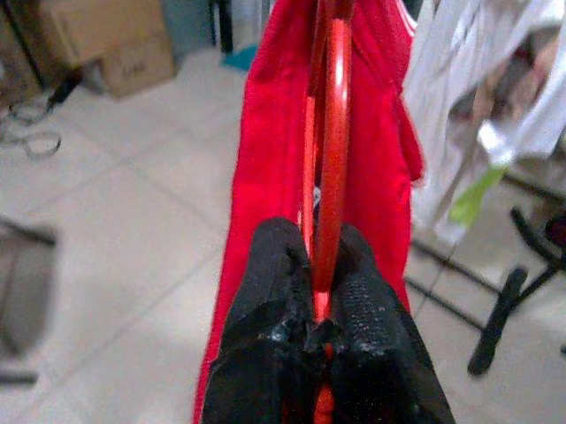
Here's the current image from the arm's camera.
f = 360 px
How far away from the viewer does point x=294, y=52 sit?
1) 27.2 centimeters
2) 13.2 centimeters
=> 2
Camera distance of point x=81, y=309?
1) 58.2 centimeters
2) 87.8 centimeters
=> 2
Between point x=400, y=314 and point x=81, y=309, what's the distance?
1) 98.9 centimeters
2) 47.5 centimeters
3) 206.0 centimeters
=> 1
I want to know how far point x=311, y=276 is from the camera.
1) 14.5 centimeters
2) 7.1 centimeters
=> 2
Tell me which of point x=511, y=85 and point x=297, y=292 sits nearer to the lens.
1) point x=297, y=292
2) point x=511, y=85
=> 1
